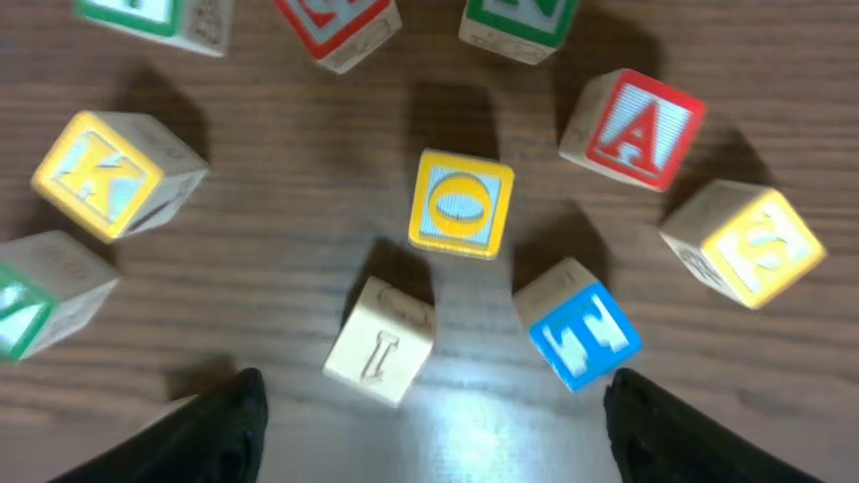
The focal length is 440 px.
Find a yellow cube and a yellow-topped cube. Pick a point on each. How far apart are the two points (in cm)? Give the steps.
Yellow cube: at (463, 188), depth ≈ 13.6 cm
Yellow-topped cube: at (121, 173), depth ≈ 13.5 cm
Gap in the image plane ≈ 10.7 cm
Depth gap = 13.6 - 13.5 = 0.1 cm
Total distance = √(gap in the image plane² + depth gap²) = √(10.7² + 0.1²) = 10.7 cm
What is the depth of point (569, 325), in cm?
14.8
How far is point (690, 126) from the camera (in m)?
0.132
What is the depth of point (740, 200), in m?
0.143
